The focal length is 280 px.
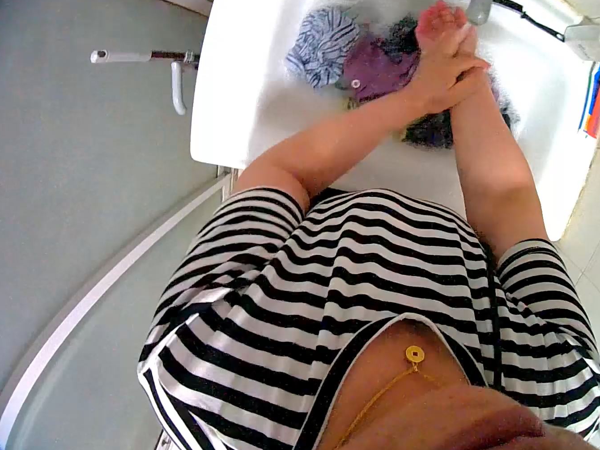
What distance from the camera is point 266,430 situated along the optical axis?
12.3 centimetres

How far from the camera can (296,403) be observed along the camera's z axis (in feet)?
0.436

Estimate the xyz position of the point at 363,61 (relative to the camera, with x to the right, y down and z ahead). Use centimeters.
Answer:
(10.2, -28.9, 41.7)

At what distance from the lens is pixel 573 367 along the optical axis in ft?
0.333

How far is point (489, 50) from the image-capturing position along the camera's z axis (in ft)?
1.212

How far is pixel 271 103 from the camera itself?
0.473m

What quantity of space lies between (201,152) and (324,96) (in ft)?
0.819

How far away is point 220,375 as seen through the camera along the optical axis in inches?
5.53

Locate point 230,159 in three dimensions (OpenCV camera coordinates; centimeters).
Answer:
(-12.8, -11.4, 47.4)

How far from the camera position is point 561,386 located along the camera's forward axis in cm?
9.9

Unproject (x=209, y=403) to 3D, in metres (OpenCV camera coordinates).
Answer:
(-0.059, 0.105, 0.133)

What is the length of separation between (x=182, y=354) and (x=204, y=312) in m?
0.032

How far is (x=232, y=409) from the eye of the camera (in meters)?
0.131

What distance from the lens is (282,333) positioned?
166mm
